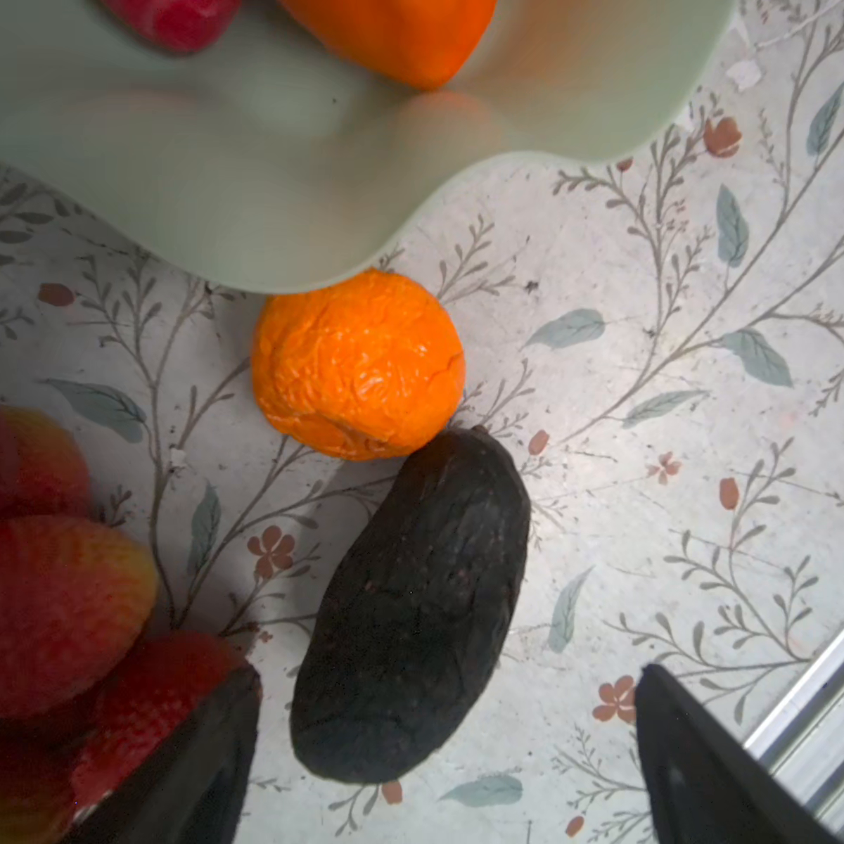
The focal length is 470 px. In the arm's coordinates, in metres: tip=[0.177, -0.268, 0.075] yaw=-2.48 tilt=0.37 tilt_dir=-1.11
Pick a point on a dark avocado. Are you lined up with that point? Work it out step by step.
Dark avocado: pixel (423, 590)
Spot straight below the gripper: (435, 649)
Offset right in the image: about -0.004 m
Offset up in the image: about 0.012 m
Image right, in the arm's axes = (cos(yaw), sin(yaw)) = (cos(-2.48), sin(-2.48)) = (-0.789, -0.614)
Image up, in the arm's axes = (-sin(yaw), cos(yaw)) = (0.614, -0.789)
Move = offset right * image right + offset up * image up = -0.004 * (-0.789, -0.614) + 0.012 * (0.614, -0.789) = (0.011, -0.007) m
Target = tip + move = (0.177, -0.268) + (0.011, -0.007) = (0.188, -0.275) m
Length of the move = sqrt(0.011^2 + (-0.007)^2) = 0.013 m
Lined up (within 0.02 m)? 0.013 < 0.02, so yes
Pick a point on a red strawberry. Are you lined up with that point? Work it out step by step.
Red strawberry: pixel (20, 617)
Spot straight below the gripper: (435, 649)
Offset right in the image: about -0.076 m
Offset up in the image: about 0.020 m
Image right, in the arm's axes = (cos(yaw), sin(yaw)) = (cos(-2.48), sin(-2.48)) = (-0.789, -0.614)
Image up, in the arm's axes = (-sin(yaw), cos(yaw)) = (0.614, -0.789)
Move = offset right * image right + offset up * image up = -0.076 * (-0.789, -0.614) + 0.020 * (0.614, -0.789) = (0.072, 0.031) m
Target = tip + move = (0.177, -0.268) + (0.072, 0.031) = (0.249, -0.237) m
Length of the move = sqrt(0.072^2 + 0.031^2) = 0.078 m
Lined up (within 0.02 m)? 0.078 >= 0.02, so no
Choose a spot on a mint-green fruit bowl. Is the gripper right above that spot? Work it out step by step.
Mint-green fruit bowl: pixel (250, 156)
Spot straight below the gripper: (435, 649)
Offset right in the image: about -0.042 m
Offset up in the image: about 0.106 m
Image right, in the arm's axes = (cos(yaw), sin(yaw)) = (cos(-2.48), sin(-2.48)) = (-0.789, -0.614)
Image up, in the arm's axes = (-sin(yaw), cos(yaw)) = (0.614, -0.789)
Move = offset right * image right + offset up * image up = -0.042 * (-0.789, -0.614) + 0.106 * (0.614, -0.789) = (0.098, -0.058) m
Target = tip + move = (0.177, -0.268) + (0.098, -0.058) = (0.275, -0.326) m
Length of the move = sqrt(0.098^2 + (-0.058)^2) = 0.114 m
Lined up (within 0.02 m)? 0.114 >= 0.02, so no
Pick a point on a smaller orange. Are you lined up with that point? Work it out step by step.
Smaller orange: pixel (357, 349)
Spot straight below the gripper: (435, 649)
Offset right in the image: about -0.017 m
Offset up in the image: about 0.064 m
Image right, in the arm's axes = (cos(yaw), sin(yaw)) = (cos(-2.48), sin(-2.48)) = (-0.789, -0.614)
Image up, in the arm's axes = (-sin(yaw), cos(yaw)) = (0.614, -0.789)
Move = offset right * image right + offset up * image up = -0.017 * (-0.789, -0.614) + 0.064 * (0.614, -0.789) = (0.053, -0.040) m
Target = tip + move = (0.177, -0.268) + (0.053, -0.040) = (0.230, -0.308) m
Length of the move = sqrt(0.053^2 + (-0.040)^2) = 0.066 m
Lined up (within 0.02 m)? 0.066 >= 0.02, so no
